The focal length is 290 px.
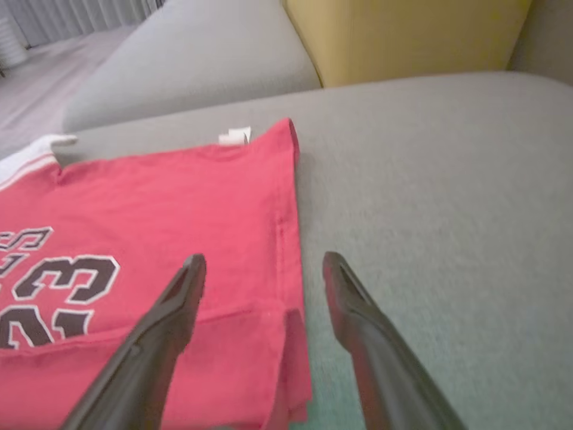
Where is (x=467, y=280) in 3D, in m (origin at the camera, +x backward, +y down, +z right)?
(-0.189, 0.042, 0.113)

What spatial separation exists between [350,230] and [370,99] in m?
0.218

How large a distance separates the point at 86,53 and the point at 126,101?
2.630 metres

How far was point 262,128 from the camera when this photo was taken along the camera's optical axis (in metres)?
0.337

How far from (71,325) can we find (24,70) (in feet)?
10.935

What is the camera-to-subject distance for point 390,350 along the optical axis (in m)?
0.069

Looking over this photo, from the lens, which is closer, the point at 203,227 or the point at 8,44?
the point at 203,227

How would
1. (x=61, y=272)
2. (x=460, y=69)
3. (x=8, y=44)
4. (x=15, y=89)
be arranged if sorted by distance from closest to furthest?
1. (x=61, y=272)
2. (x=460, y=69)
3. (x=15, y=89)
4. (x=8, y=44)

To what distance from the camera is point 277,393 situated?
0.136 m

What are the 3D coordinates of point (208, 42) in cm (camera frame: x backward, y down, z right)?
(-69.7, -40.2, -18.4)

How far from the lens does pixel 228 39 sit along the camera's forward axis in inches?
27.93

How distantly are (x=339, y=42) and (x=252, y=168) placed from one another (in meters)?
0.381

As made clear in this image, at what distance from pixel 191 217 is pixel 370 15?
1.438ft

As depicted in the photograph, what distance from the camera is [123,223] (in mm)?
239

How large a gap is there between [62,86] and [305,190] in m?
2.372

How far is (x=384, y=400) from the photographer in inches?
2.38

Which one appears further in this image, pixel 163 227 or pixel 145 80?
pixel 145 80

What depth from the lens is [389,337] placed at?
0.072 meters

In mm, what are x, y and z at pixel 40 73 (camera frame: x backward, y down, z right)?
(-2196, -1133, -1953)

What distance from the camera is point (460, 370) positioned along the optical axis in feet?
0.511

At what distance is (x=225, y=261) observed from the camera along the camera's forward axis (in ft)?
0.661

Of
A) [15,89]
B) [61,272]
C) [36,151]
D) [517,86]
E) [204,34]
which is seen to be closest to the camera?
[61,272]

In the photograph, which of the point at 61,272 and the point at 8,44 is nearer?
the point at 61,272
